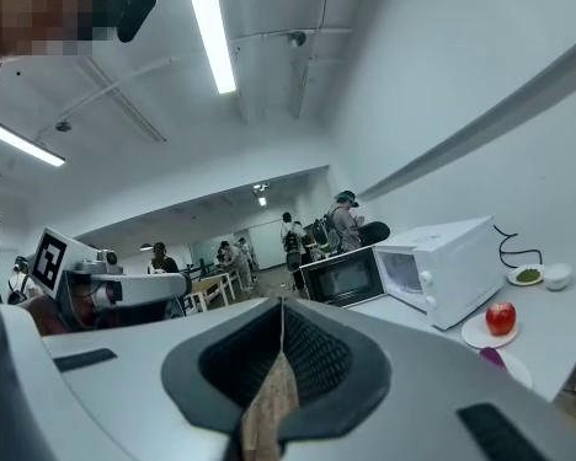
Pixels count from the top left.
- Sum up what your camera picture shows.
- A gripper's view of a white table with an open microwave and plates of food, in a large room where people are working.
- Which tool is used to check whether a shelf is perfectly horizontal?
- A spirit level
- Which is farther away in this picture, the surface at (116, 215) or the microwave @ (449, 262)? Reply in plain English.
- That would be the surface at (116, 215).
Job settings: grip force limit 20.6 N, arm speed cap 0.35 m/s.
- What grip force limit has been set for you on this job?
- 20.6 N
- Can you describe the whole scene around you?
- You are in a bright, white-walled room with long ceiling lights, next to a white table. An open white microwave stands on the table, with a red fruit on a plate and a small dish of something green beside it. Several people are in the background, and another piece of equipment with a black-and-white marker is on the left.
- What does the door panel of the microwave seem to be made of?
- Dark glass with a plastic frame
